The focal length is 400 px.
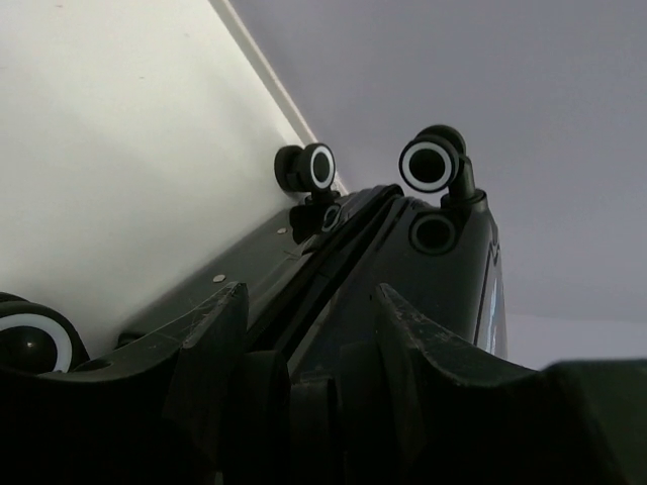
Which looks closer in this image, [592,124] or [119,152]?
[119,152]

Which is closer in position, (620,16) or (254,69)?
(620,16)

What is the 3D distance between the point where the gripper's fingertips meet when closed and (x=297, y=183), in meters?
0.296

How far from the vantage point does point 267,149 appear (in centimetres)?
43.2

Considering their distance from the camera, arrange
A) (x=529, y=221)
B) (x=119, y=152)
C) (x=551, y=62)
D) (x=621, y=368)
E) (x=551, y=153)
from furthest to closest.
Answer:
(x=529, y=221) > (x=551, y=153) > (x=551, y=62) > (x=119, y=152) > (x=621, y=368)

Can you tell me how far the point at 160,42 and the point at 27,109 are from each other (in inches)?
4.87

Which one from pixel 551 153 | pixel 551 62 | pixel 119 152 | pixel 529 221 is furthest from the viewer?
pixel 529 221

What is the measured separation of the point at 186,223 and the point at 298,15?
235mm

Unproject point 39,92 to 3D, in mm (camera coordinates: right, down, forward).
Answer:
(-167, -91, 229)

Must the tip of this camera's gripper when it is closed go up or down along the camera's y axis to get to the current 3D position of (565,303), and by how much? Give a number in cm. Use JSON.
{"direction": "down", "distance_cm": 9.9}

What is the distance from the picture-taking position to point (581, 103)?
1.327 ft

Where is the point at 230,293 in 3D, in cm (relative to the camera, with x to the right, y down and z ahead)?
(-3.3, 1.6, 13.7)

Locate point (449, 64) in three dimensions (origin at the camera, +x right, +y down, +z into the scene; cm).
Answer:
(12.5, -18.8, 40.0)

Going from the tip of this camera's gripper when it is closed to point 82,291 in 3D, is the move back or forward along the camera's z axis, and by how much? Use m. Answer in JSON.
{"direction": "forward", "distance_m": 0.100}

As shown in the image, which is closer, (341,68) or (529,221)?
(341,68)

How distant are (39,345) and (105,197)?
116 mm

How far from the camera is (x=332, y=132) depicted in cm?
52.9

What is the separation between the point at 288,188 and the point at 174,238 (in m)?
0.164

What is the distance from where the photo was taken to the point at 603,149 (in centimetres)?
45.0

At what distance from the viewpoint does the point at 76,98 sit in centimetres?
24.8

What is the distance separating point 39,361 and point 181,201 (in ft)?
0.552

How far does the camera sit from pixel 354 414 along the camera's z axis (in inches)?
3.64

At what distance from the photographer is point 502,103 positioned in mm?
429

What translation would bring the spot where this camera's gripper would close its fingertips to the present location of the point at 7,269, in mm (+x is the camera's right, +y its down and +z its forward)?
(-168, -5, 64)

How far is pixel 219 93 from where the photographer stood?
367 mm

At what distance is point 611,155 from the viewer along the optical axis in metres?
0.455

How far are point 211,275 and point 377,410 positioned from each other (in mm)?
255
